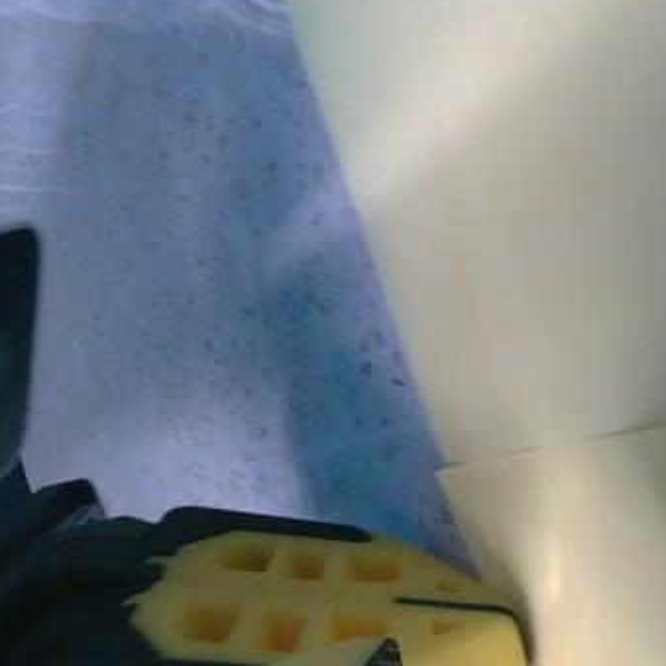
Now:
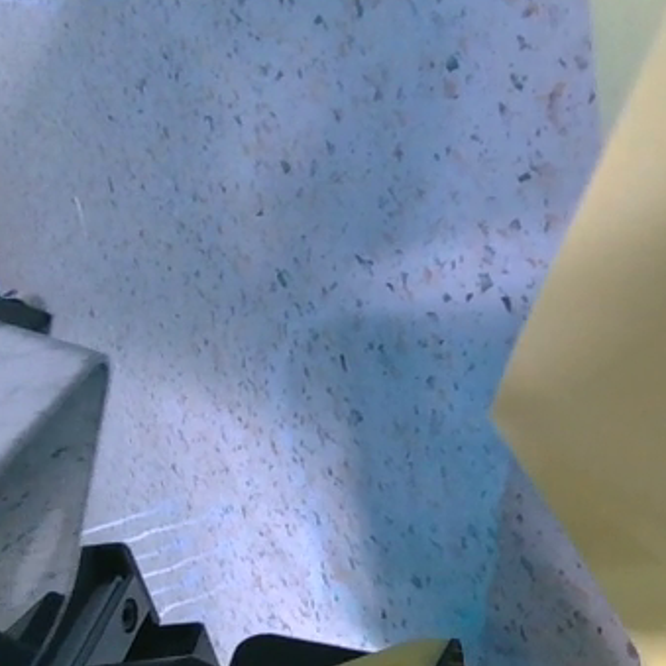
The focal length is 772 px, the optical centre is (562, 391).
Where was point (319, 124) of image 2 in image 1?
[214, 226]
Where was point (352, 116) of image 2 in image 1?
[230, 215]
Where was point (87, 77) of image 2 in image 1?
[75, 239]
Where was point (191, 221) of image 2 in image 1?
[150, 325]
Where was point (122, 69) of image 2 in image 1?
[98, 226]
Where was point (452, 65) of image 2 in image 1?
[272, 166]
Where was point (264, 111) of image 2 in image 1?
[184, 227]
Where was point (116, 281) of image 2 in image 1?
[106, 398]
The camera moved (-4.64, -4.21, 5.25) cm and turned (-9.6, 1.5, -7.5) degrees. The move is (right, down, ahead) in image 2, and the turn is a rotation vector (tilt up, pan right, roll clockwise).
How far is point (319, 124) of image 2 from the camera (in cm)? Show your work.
Same point in image 1: (214, 226)
Lens distortion: small
Without the rotation = (214, 226) rotated by (9.6, -1.5, 7.5) degrees = (204, 32)
Parallax in x = 204 - 319 = -115 px
Pixels from centre = 204 - 562 = -358 px
Depth = (focal length * move right - pixels from centre * move ahead) / parallax = (772 * (-4.64) - (-358) * 5.25) / (-115) = (-3582.08 - (-1879.5)) / (-115) = -1702.58 / (-115) = 14.8 cm
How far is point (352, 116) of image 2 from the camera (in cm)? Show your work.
Same point in image 1: (230, 215)
Lens distortion: small
Without the rotation = (230, 215) rotated by (9.6, -1.5, 7.5) degrees = (222, 22)
Parallax in x = 222 - 352 = -130 px
Pixels from centre = 222 - 562 = -340 px
Depth = (focal length * move right - pixels from centre * move ahead) / parallax = (772 * (-4.64) - (-340) * 5.25) / (-130) = (-3582.08 - (-1785)) / (-130) = -1797.08 / (-130) = 13.8 cm
